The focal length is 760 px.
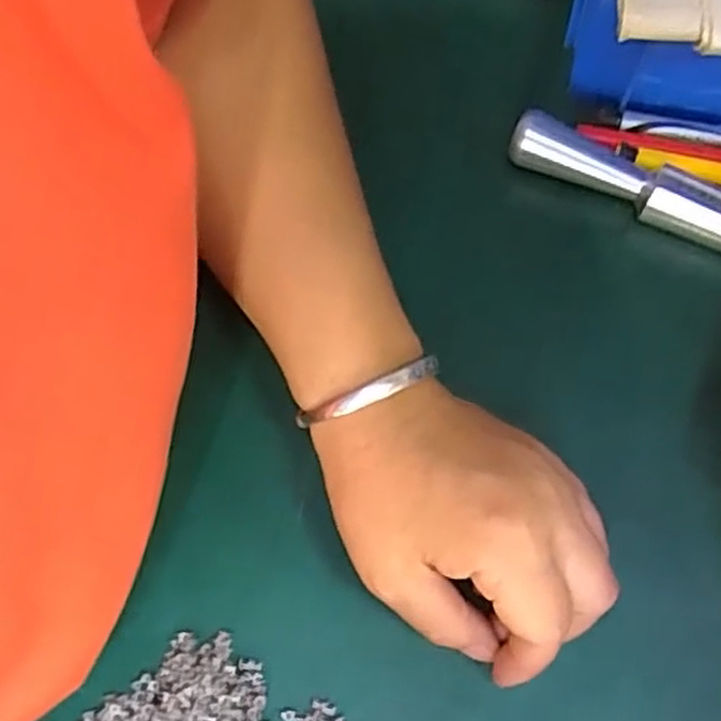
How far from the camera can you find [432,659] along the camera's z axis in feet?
0.905

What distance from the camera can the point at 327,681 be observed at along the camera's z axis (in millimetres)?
277

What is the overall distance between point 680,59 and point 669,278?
0.089 m

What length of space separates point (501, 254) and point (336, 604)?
0.574ft

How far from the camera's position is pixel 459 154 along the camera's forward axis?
1.167 ft

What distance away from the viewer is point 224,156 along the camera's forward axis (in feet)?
0.806

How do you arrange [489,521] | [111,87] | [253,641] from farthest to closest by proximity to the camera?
1. [253,641]
2. [489,521]
3. [111,87]

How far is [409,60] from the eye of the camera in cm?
35.8

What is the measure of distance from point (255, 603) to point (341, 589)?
0.034m

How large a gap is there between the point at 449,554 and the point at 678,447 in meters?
0.120

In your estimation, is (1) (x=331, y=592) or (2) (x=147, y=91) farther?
(1) (x=331, y=592)

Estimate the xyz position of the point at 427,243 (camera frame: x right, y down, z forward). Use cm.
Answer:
(3.3, -5.4, 36.7)

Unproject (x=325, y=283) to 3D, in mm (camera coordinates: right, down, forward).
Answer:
(-12, -25, 263)

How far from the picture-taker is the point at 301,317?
26.1 centimetres

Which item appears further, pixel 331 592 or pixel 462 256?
pixel 462 256

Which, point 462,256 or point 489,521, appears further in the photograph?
point 462,256

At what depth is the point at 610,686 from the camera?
0.265 meters

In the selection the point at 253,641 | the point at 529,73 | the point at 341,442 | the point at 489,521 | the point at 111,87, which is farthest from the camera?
the point at 529,73

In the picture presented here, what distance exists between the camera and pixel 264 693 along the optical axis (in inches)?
10.89

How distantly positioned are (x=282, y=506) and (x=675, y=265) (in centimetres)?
19.4

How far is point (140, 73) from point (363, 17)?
21.6 centimetres

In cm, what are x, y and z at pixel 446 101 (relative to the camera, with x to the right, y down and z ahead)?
(3.9, -11.6, 35.4)

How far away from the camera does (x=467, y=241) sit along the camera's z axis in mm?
360
